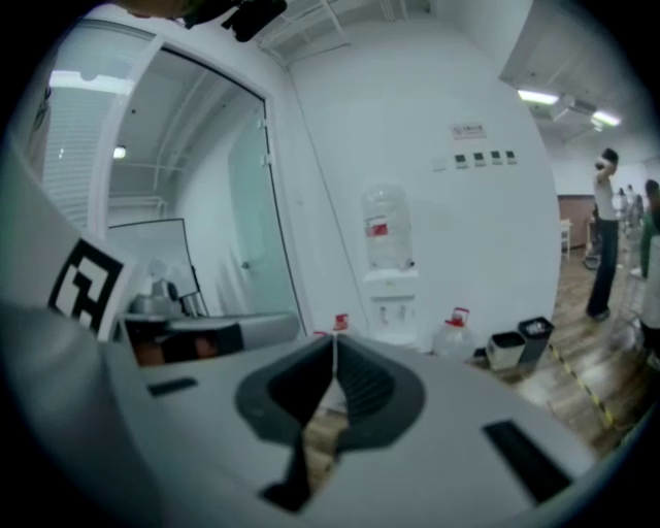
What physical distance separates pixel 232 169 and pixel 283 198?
98.0 cm

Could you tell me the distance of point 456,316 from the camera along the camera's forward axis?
0.799 metres

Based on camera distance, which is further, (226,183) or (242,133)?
(226,183)

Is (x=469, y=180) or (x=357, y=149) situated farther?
(x=357, y=149)

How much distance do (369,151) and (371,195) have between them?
1.388 feet

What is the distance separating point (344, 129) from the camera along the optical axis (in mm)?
930

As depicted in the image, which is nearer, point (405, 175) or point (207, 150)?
point (405, 175)

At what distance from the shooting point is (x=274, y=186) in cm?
93.8

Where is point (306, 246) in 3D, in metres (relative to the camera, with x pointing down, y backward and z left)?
(-0.101, -1.133, 0.192)

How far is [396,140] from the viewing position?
82.3cm

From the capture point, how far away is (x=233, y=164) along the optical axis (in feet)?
4.306

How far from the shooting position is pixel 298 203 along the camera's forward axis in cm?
109.5

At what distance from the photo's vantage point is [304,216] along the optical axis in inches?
45.15

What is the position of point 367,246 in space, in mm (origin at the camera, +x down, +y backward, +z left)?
(-80, -895, -203)

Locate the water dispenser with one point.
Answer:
[392, 304]

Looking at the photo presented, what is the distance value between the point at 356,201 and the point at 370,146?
0.393m

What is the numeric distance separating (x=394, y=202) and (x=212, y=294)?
2791 millimetres

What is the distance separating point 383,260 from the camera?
32.11 inches
